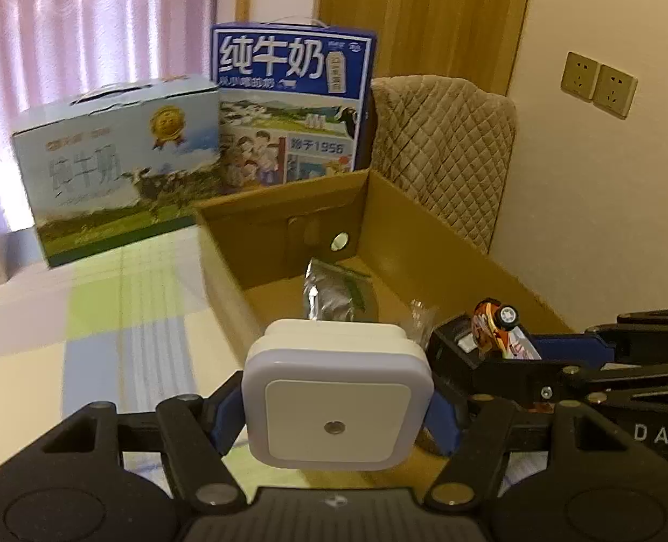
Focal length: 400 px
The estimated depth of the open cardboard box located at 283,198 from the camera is 0.42 m.
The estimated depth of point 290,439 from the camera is 0.13 m.
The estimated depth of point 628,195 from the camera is 0.62 m.
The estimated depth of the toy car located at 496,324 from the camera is 0.17 m.
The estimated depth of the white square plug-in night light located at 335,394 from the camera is 0.12 m.
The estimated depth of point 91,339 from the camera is 0.38 m.
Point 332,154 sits 0.56 m from the camera.
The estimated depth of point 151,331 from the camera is 0.40 m.
